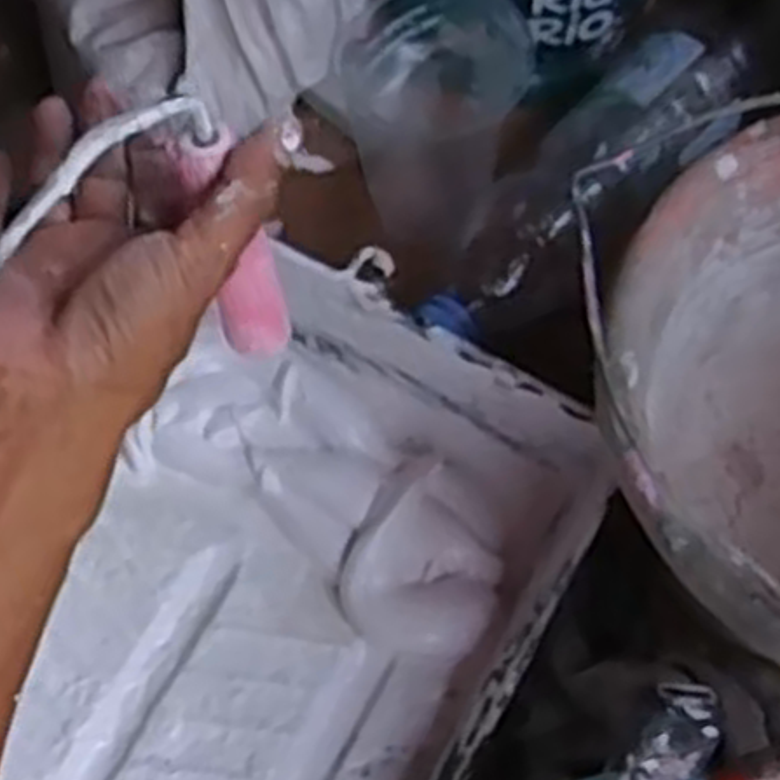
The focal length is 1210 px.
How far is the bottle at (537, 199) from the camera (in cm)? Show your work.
Edges: (733, 36), (447, 332)
True size ≈ 20.7 cm
Apparent size = √((733 - 447)² + (332 - 36)²) = 412 px
Distance from the camera = focal length · true size / apparent size = 1210 · 20.7 / 412 = 60.8 cm
